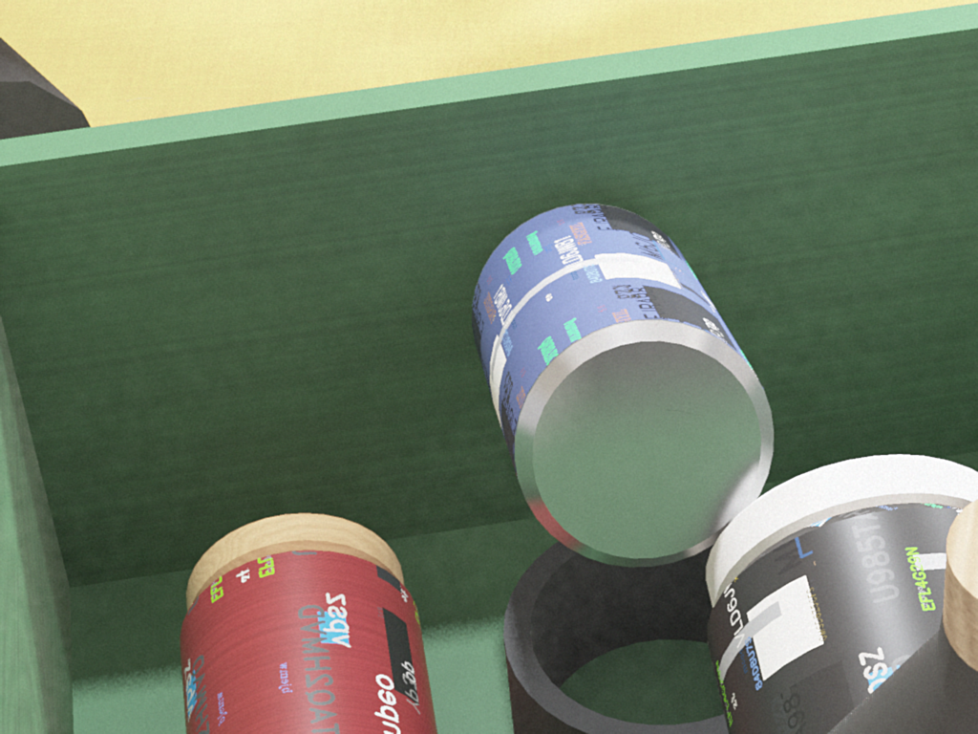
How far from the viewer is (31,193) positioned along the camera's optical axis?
2.516 ft

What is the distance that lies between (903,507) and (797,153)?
164mm

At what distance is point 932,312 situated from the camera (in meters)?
0.842

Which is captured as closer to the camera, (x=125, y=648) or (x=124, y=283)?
(x=124, y=283)

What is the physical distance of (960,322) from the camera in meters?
0.847

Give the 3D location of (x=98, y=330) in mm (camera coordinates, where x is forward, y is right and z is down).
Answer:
(802, -115, -11)

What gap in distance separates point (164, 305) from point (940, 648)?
40.3 centimetres

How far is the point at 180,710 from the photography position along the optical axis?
0.826m

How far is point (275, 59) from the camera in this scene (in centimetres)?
108.6

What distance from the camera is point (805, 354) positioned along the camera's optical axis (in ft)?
2.777

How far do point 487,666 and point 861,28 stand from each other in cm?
22.2

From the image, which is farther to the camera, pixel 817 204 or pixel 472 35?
pixel 472 35

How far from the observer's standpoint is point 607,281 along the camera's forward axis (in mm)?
710

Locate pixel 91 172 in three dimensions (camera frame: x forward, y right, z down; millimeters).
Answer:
(765, -112, -55)

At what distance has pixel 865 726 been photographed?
1.514ft

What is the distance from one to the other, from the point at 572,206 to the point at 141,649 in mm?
199

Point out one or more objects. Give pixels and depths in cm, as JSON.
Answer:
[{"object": "jar", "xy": [303, 635], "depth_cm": 75.0}]

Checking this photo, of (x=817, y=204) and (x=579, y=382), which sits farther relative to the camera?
(x=817, y=204)
